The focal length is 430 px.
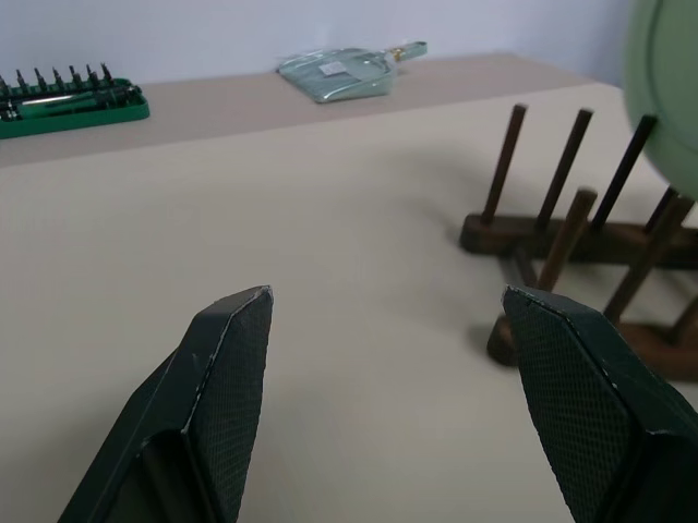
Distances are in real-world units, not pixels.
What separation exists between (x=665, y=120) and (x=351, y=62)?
443mm

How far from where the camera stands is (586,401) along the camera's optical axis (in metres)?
0.068

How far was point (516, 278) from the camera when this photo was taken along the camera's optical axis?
0.855 feet

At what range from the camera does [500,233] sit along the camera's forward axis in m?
0.267

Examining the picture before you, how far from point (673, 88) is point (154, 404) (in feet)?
0.805

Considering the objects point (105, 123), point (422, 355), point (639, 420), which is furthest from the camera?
point (105, 123)

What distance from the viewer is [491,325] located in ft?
0.738

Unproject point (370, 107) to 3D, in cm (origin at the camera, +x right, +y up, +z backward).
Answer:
(2.5, 18.4, -50.4)

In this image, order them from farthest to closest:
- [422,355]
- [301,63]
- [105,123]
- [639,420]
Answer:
1. [301,63]
2. [105,123]
3. [422,355]
4. [639,420]

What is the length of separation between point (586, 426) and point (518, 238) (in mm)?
215

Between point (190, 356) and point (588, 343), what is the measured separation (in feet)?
0.211

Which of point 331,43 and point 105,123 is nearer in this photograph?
point 105,123

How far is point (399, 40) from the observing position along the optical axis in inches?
26.47

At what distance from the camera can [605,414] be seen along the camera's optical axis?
64mm

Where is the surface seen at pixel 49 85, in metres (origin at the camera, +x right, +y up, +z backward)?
(-0.318, 0.190, -0.451)

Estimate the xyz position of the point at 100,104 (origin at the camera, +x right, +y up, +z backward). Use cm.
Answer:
(-24.3, 15.8, -41.8)

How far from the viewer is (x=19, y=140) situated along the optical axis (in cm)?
37.9

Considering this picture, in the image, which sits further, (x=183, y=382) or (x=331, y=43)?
(x=331, y=43)

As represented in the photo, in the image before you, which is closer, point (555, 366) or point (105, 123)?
point (555, 366)

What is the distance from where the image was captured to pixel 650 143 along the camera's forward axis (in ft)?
0.700

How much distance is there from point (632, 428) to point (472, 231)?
0.722ft

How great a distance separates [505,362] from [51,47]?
1.787ft

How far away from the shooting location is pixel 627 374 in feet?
0.211
